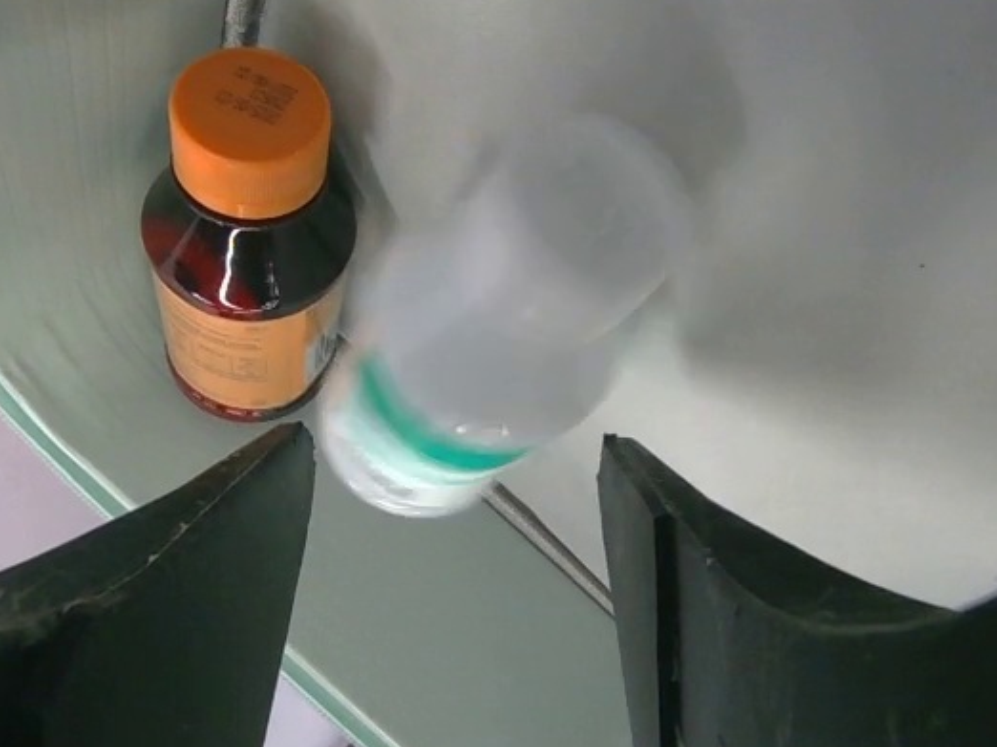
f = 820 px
What's the distance from my viewpoint to the orange cap (m)? Answer in a sentence.
The distance between the lens and the orange cap is 0.142 metres.
Judging by the image, how wide do you think the orange cap is (m)? Answer in a sentence.
To grasp the orange cap, the gripper must open about 0.027 metres.
At what distance from the camera does the dark amber bottle at column 245, row 214 appear (m)? Answer in a sentence.
The camera depth at the dark amber bottle at column 245, row 214 is 0.148 metres.
What depth would a depth sensor at the camera report for the white bottle at column 432, row 415 (m)? Answer in a sentence.
The depth of the white bottle at column 432, row 415 is 0.159 metres.
